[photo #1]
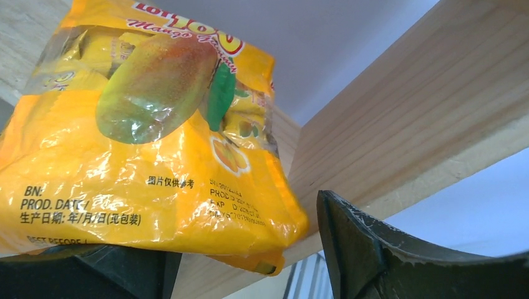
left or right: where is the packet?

left

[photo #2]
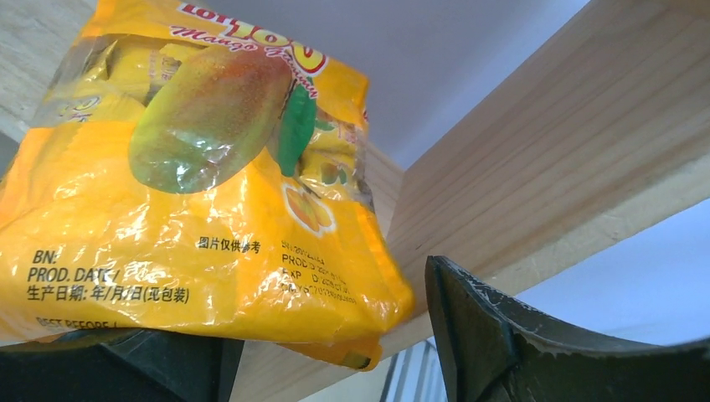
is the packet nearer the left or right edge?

left

